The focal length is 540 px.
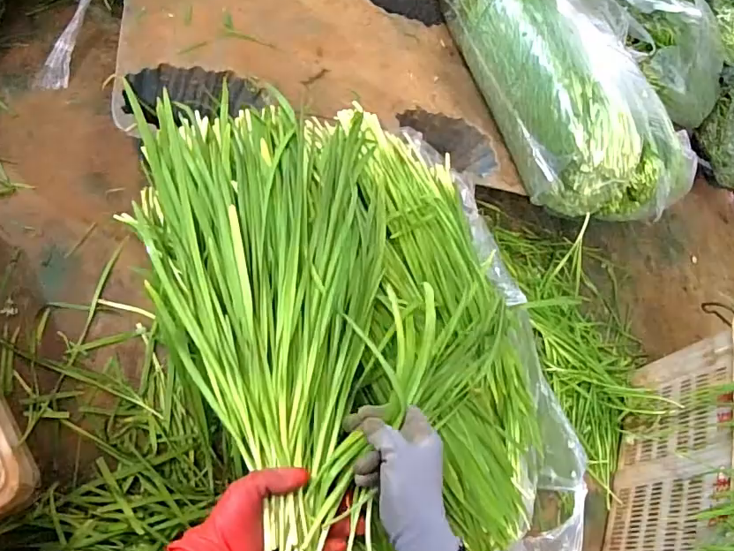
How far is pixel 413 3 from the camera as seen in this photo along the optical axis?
1113 mm

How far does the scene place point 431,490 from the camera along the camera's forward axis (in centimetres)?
40.4

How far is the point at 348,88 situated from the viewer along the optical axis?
894 millimetres

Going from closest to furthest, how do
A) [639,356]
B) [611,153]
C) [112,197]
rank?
1. [112,197]
2. [611,153]
3. [639,356]

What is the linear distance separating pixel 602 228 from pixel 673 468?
0.62 m

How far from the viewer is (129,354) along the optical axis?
0.68 meters

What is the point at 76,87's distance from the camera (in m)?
0.79

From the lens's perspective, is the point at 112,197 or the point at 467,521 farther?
the point at 112,197

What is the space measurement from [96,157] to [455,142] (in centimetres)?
66.2

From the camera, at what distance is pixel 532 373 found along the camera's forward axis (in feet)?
2.59

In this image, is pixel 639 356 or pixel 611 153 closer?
pixel 611 153

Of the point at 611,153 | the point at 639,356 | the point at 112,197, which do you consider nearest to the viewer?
the point at 112,197

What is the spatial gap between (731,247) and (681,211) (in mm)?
365

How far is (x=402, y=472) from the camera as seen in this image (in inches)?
16.16

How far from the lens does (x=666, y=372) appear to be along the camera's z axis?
1037 mm

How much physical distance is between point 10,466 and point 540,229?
1.11 meters

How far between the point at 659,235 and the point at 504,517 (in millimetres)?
1317

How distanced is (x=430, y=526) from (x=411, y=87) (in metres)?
0.80

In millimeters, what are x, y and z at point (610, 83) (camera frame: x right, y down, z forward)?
(503, -396, 981)

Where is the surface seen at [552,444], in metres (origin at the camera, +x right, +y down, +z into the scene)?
(0.283, 0.245, 0.749)

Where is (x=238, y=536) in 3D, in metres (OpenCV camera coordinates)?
(-0.102, 0.211, 0.394)

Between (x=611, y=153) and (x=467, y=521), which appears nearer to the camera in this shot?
(x=467, y=521)

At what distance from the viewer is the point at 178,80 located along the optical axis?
771mm
